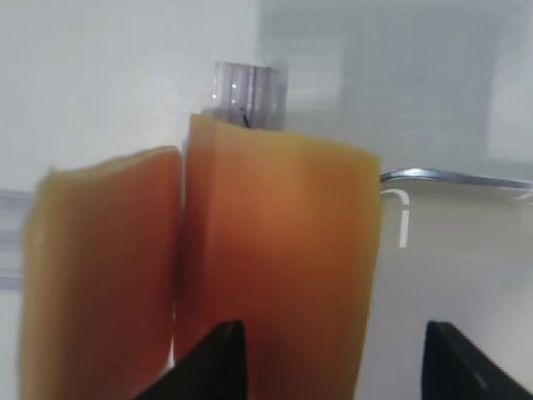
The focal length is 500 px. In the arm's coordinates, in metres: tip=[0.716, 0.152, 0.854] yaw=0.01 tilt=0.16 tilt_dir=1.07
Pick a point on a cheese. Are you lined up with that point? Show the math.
Cheese: at (274, 300)
Going straight down, the gripper lands at: (335, 341)
Gap right in the picture ≈ -0.014 m
Gap up in the picture ≈ 0.013 m
Picture right, in the arm's axes = (cos(yaw), sin(yaw)) = (cos(0.01), sin(0.01)) = (1.000, 0.010)
Picture up, in the arm's axes = (-sin(yaw), cos(yaw)) = (-0.010, 1.000)
Move = gap right × picture right + gap up × picture up = -0.014 × (1.000, 0.010) + 0.013 × (-0.010, 1.000) = (-0.014, 0.013) m
New position = tip + move = (0.716, 0.152) + (-0.014, 0.013) = (0.702, 0.165) m
Distance to move = √((-0.014)² + 0.013²) = 0.019 m
Lined up (within 0.02 m)? 0.019 < 0.02, so yes
